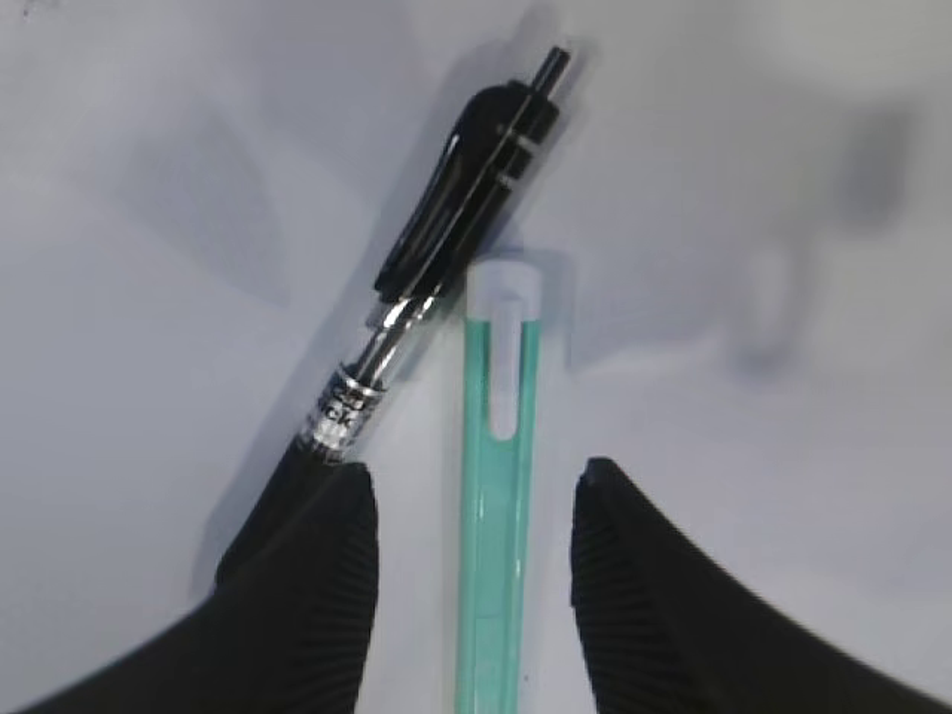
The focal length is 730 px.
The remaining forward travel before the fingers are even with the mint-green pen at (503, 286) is 3 centimeters.
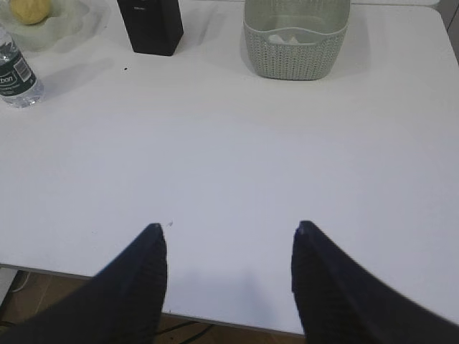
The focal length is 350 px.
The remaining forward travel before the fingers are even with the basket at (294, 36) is 41 centimeters.
